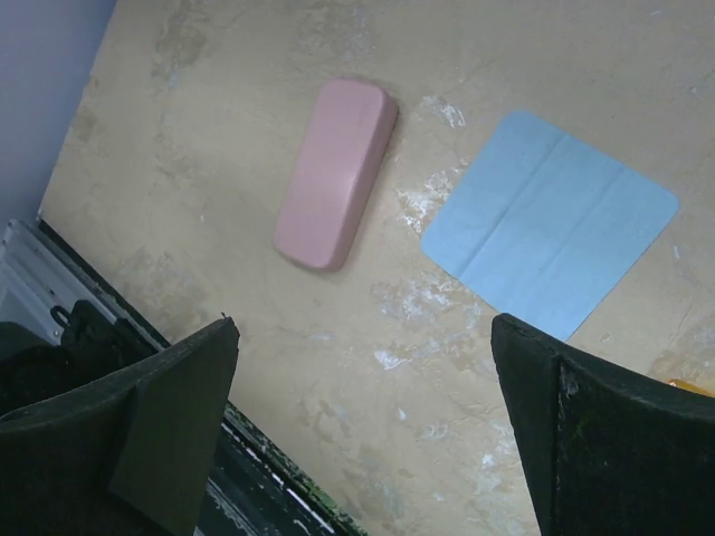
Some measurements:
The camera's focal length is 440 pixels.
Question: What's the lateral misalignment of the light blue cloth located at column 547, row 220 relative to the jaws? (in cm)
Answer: About 13.8 centimeters to the right.

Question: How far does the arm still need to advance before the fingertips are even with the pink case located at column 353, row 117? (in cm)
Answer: 25.2 centimeters more.

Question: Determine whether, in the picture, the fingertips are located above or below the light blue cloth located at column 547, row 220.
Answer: The fingertips appear below the light blue cloth located at column 547, row 220 in the picture.

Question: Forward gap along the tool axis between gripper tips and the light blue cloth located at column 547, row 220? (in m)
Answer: About 0.154 meters.

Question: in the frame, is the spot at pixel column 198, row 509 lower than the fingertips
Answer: Yes.

